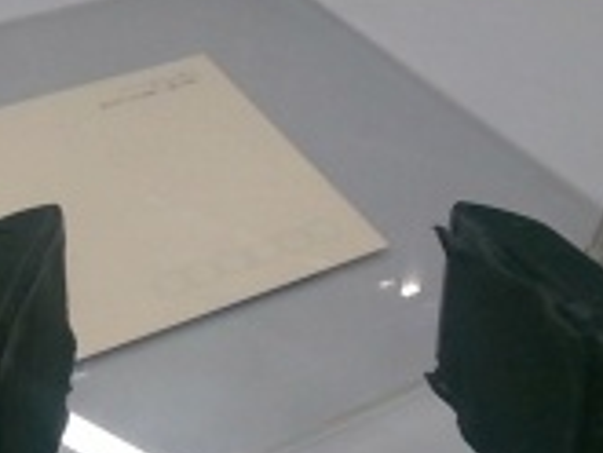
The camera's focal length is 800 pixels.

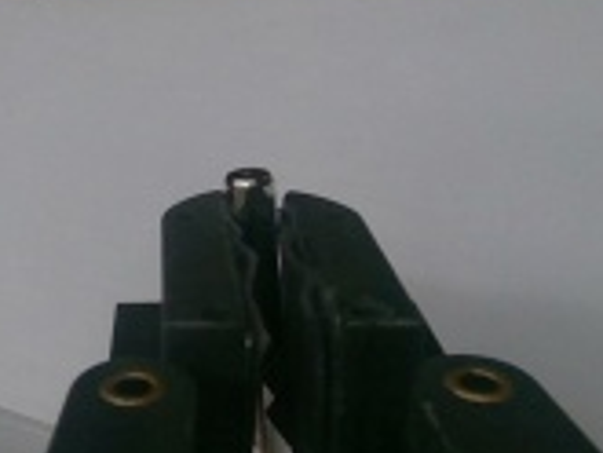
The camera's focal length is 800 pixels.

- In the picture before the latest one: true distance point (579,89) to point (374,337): 0.161 m
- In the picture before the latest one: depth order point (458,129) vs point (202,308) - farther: point (458,129)
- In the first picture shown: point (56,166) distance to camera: 0.267 m
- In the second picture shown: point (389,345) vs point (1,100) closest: point (389,345)
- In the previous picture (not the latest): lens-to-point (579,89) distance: 0.327 m
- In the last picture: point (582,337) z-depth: 0.141 m
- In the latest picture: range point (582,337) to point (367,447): 0.073 m
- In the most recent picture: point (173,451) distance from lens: 0.062 m
